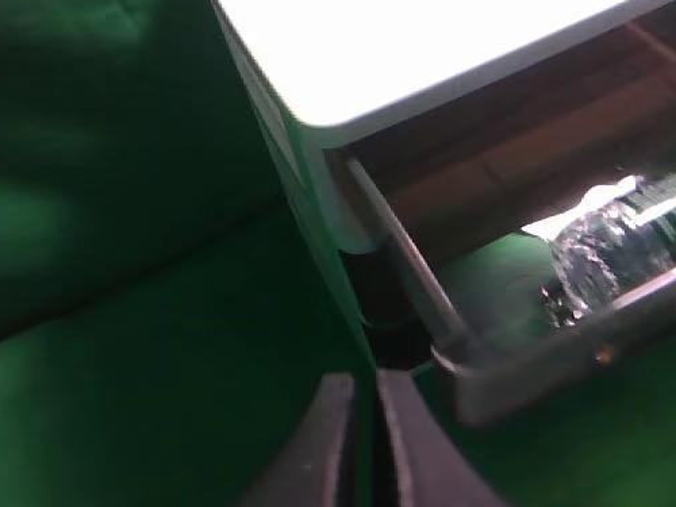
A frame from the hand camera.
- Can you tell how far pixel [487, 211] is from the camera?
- 16.8in.
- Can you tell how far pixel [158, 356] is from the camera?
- 24.3in.
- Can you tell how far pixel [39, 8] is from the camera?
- 18.2in.
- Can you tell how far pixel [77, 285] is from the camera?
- 25.5in.
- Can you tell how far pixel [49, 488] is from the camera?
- 22.0in.
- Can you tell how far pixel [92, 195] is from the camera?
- 23.0in.
